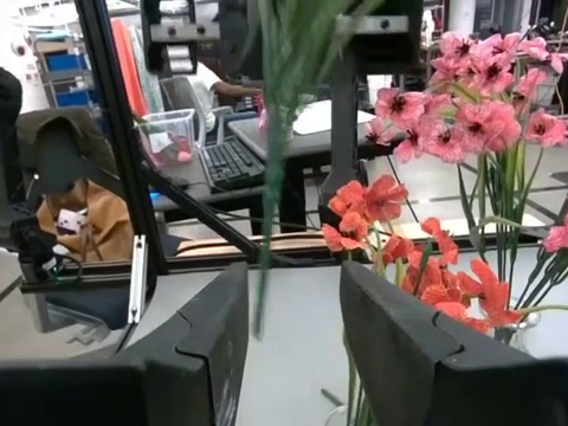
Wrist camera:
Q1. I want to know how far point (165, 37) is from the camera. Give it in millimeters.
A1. 255 mm

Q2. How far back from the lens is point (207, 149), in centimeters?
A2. 127 cm

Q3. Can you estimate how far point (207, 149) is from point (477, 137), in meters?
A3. 1.09 m

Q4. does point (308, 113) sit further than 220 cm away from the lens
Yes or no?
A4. no

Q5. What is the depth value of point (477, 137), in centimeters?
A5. 26 cm

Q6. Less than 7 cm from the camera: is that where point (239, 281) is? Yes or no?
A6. no

